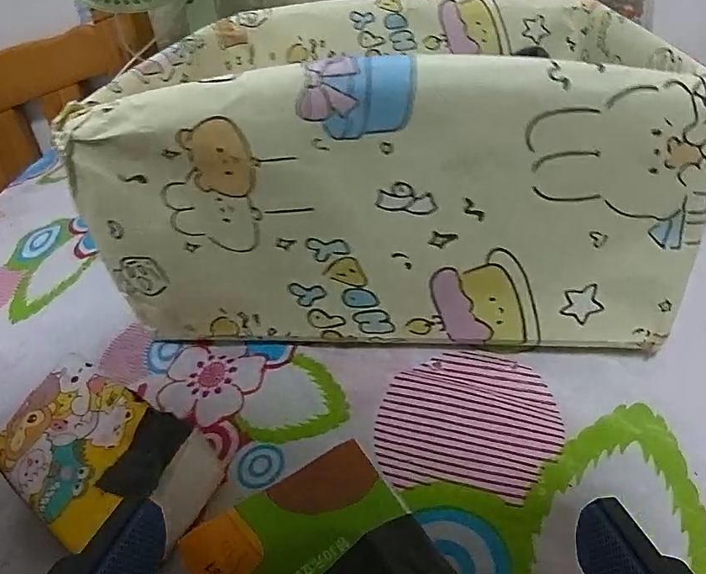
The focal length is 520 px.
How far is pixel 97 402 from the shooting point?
0.476 ft

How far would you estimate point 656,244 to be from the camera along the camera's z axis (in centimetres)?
12.7

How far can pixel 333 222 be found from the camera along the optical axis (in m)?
0.141

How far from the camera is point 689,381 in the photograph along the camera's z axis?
14.6 centimetres

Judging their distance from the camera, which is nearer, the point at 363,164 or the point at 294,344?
the point at 363,164

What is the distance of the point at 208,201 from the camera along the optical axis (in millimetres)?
144

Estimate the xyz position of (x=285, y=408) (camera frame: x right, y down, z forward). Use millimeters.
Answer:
(-22, 39, 164)

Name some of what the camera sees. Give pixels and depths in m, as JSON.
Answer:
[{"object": "paper-wrapped box", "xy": [391, 202], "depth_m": 0.134}]

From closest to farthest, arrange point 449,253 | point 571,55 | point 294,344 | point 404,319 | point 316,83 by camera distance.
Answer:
point 316,83, point 449,253, point 404,319, point 294,344, point 571,55

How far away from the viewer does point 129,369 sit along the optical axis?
0.191m

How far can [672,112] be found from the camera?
0.102 m

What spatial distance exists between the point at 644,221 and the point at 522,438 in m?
0.072

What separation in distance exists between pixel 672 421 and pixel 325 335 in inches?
4.68

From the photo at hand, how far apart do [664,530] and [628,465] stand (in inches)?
0.92

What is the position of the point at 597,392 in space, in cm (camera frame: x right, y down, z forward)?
(7.8, 3.2, 15.0)

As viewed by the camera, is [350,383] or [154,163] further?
[350,383]

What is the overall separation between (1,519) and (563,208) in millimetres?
208

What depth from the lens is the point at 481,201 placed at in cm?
13.0
